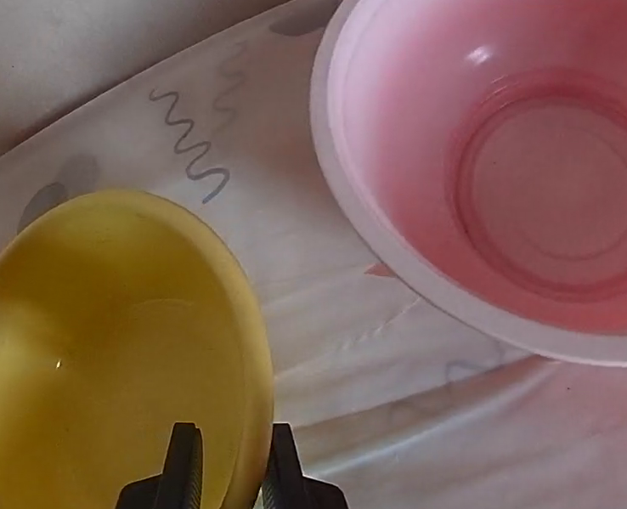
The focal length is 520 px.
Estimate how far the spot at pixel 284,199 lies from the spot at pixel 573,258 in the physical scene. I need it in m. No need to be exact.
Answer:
0.09 m.
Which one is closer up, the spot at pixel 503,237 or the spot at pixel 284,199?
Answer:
The spot at pixel 503,237.
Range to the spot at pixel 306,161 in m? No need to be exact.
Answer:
0.17 m.
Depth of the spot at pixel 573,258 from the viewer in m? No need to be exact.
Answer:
0.13 m.
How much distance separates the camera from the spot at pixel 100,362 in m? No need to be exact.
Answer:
0.16 m.
